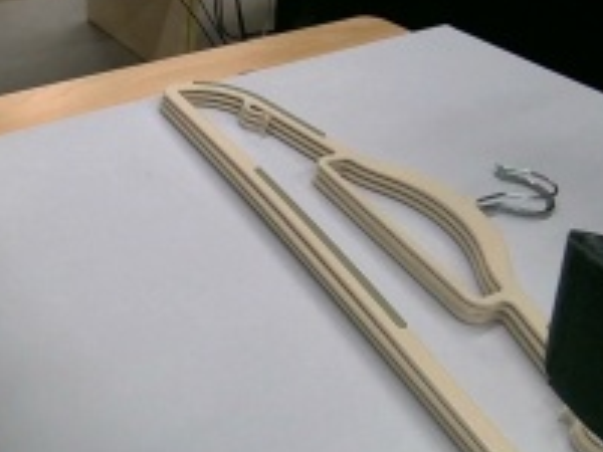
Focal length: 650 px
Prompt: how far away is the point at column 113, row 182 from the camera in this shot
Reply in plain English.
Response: It's about 41.9 cm away.

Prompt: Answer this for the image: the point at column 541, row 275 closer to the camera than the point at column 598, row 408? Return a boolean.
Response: False

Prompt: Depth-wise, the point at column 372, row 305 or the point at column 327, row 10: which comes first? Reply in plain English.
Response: It looks like the point at column 372, row 305 is nearer.

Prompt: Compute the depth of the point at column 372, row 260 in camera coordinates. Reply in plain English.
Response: Estimated at 40.3 cm.

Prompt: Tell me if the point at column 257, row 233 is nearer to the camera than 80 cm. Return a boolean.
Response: True

